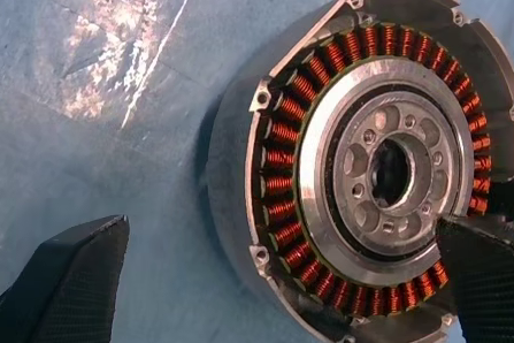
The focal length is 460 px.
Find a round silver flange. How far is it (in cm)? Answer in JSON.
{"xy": [386, 162], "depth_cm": 14.1}
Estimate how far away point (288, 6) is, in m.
0.150
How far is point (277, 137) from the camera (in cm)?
12.5
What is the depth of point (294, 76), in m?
0.124
